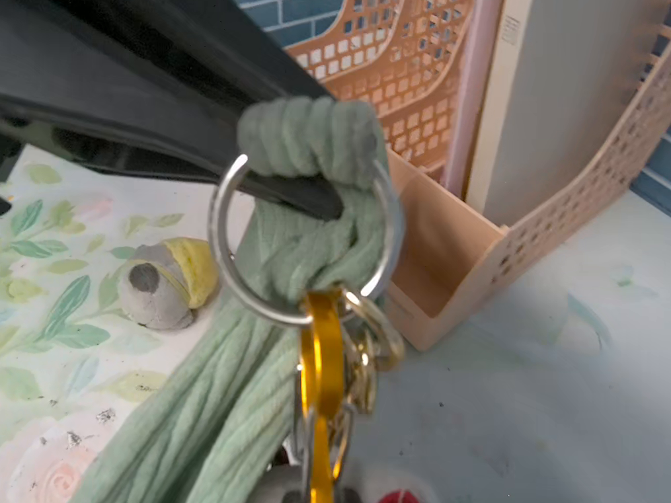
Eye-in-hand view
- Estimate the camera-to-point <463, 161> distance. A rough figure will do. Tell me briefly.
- The camera is 13 inches from point <463, 161>.
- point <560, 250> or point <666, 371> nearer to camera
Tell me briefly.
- Point <666, 371>, by the look of it.
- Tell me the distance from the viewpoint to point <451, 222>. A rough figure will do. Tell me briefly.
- That's 14 inches.
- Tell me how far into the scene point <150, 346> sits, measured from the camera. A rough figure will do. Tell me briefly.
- It's about 14 inches away.
